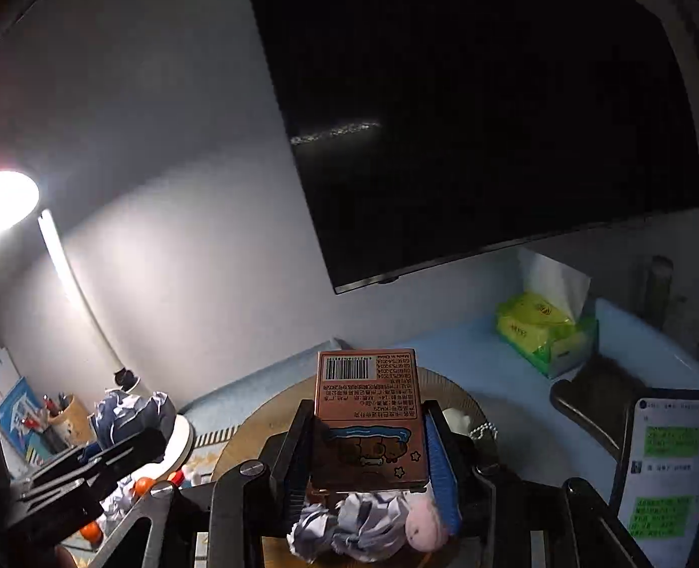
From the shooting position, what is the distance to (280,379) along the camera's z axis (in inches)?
18.71

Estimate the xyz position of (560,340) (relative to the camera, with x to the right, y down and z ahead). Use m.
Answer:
(0.265, 0.062, 0.321)

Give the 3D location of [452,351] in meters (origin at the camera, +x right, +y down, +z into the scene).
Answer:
(0.160, 0.103, 0.454)

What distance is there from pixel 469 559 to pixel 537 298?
35.7cm

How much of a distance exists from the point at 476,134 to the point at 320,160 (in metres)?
0.176

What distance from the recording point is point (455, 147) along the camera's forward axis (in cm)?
30.7

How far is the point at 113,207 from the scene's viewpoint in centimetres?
36.9

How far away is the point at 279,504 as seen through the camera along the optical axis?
0.061m

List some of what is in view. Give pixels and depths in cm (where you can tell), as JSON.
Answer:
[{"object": "green tissue pack", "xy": [544, 335], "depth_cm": 34.0}, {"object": "lit phone", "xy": [665, 471]}, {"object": "small orange box", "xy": [367, 416], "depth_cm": 10.2}, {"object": "pink plush", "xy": [425, 524], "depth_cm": 16.7}, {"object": "dark monitor", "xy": [488, 124], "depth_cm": 29.9}]

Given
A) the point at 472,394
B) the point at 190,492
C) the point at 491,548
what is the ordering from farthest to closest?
the point at 472,394 → the point at 190,492 → the point at 491,548

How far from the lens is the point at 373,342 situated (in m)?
0.500

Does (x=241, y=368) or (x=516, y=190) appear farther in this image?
(x=241, y=368)

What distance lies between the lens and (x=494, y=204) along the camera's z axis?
0.332m

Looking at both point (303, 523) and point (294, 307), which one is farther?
point (294, 307)

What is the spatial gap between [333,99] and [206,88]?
215 millimetres

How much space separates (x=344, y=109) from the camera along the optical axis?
28.5 centimetres

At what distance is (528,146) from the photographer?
1.020ft

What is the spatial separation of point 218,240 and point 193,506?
40.5 centimetres
